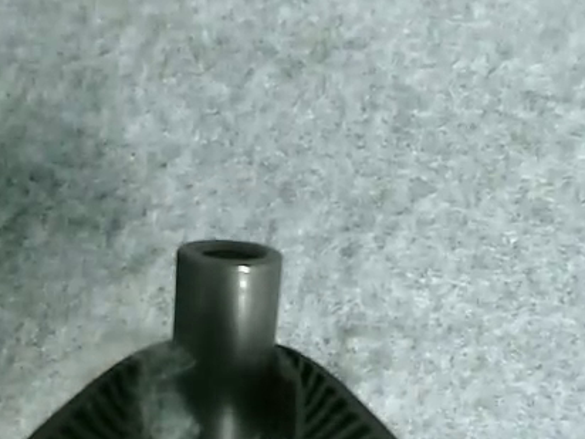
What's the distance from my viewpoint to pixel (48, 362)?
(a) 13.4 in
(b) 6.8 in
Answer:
b
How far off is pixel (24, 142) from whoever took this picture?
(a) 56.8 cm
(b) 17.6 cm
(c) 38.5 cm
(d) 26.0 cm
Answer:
b
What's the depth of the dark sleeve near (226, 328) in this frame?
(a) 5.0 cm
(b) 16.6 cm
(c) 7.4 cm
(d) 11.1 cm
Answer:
d
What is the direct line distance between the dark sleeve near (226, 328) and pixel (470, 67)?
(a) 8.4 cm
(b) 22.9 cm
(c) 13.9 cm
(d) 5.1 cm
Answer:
c
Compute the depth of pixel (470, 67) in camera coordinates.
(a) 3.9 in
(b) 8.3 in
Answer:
b
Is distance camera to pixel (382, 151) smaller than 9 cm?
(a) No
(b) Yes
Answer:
a
